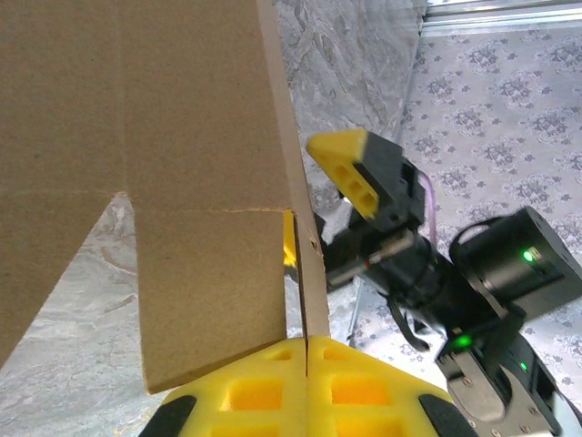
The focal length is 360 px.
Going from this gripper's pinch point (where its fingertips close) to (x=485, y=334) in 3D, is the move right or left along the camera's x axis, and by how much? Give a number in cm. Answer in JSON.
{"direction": "right", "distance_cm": 14.1}

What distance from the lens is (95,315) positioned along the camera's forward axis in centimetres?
25.7

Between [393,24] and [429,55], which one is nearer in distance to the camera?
[393,24]

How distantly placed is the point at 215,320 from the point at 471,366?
231mm

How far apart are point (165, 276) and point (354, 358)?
0.176 feet

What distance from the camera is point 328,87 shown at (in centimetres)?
43.6

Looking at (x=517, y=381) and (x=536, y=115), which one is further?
(x=536, y=115)

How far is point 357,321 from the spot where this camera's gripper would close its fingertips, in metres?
0.712

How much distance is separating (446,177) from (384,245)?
0.494 meters

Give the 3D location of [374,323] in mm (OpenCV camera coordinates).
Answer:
(165, 219, 748)

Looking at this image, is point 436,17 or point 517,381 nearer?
point 517,381

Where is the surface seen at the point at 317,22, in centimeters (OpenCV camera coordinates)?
(2.5, -21.7, 39.1)

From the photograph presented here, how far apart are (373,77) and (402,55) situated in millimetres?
110

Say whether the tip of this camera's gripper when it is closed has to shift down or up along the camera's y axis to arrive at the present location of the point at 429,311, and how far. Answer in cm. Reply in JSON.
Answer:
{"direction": "down", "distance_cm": 3.9}

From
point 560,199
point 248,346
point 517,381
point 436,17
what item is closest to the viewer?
point 248,346

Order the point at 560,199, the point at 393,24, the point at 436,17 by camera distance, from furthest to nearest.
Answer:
the point at 436,17 → the point at 560,199 → the point at 393,24

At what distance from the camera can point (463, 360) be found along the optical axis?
25.8 cm

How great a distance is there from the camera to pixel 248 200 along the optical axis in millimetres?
106

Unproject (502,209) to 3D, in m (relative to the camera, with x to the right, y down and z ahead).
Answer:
(0.368, -0.016, 0.629)

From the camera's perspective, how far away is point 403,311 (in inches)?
12.59

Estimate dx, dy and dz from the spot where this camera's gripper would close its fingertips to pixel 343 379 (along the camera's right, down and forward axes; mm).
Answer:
(8, -4, -23)

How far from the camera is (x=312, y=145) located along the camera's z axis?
9.08 inches

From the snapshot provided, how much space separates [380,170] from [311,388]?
0.180 metres

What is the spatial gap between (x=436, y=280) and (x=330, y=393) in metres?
0.238

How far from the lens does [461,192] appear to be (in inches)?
26.32

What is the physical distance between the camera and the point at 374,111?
0.550 m

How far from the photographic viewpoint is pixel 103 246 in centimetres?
25.1
